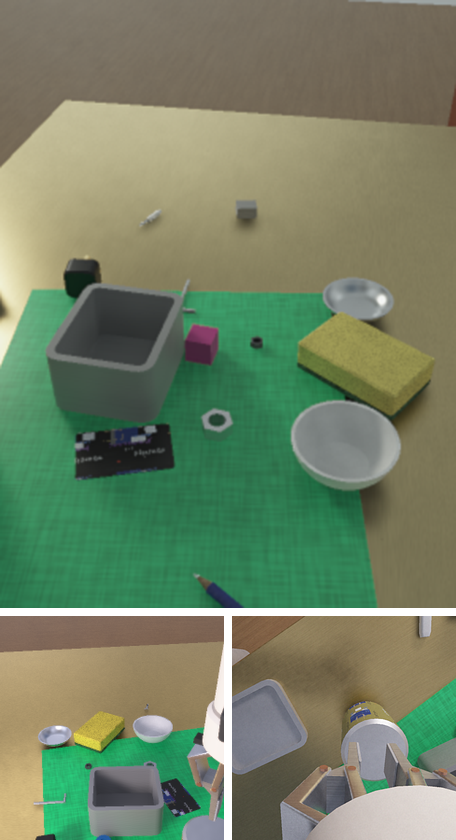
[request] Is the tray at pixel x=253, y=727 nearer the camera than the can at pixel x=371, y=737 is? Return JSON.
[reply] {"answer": false}
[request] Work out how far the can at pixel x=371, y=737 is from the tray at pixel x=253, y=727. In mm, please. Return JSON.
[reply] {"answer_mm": 203}
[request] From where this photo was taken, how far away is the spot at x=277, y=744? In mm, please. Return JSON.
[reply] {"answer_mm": 352}
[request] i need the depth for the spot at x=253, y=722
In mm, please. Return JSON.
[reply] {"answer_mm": 342}
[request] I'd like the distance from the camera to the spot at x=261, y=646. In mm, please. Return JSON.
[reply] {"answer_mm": 313}
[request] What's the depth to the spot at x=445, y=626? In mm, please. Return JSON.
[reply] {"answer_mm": 304}
